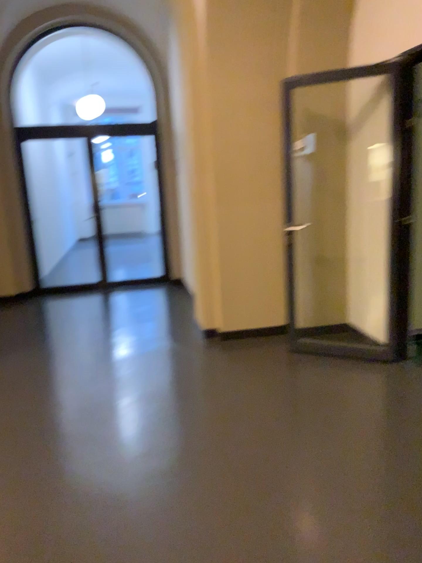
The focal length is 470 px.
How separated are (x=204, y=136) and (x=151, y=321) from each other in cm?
186

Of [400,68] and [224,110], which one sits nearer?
[400,68]

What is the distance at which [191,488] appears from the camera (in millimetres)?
2252

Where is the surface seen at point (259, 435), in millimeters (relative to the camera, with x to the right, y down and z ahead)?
(279, 906, 2666)

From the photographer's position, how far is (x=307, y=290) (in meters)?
4.02

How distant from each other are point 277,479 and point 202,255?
2.30 m

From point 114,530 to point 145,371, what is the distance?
1661mm

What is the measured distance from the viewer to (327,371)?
3.48m

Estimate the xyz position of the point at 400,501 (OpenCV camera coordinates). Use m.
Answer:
(0.84, 1.00, 2.08)

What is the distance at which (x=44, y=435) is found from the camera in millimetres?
2838

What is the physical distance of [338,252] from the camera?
4.01 m

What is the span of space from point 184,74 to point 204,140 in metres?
0.55

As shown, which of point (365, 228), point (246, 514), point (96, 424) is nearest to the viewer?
point (246, 514)

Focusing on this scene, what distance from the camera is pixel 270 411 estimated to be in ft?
9.64

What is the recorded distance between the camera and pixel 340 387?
10.5 feet

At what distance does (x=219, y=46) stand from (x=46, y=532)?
3584 millimetres

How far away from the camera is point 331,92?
3.92 meters

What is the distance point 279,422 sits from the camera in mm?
2801

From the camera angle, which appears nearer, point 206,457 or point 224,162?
point 206,457

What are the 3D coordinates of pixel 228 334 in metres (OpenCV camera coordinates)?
(0.17, 0.54, 4.33)

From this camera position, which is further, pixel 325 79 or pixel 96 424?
pixel 325 79

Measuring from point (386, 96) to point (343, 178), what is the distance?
0.69 metres

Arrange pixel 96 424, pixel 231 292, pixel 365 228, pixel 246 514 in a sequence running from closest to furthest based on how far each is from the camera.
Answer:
pixel 246 514, pixel 96 424, pixel 365 228, pixel 231 292
